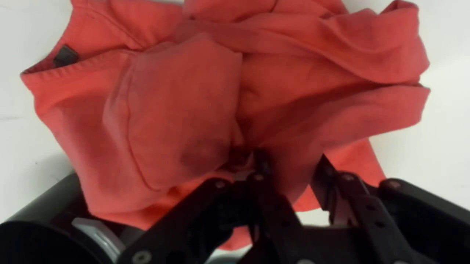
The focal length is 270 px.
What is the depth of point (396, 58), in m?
0.143
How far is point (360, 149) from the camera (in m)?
0.181
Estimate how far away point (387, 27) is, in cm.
13.9
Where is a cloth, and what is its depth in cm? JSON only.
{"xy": [206, 78], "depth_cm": 15.1}
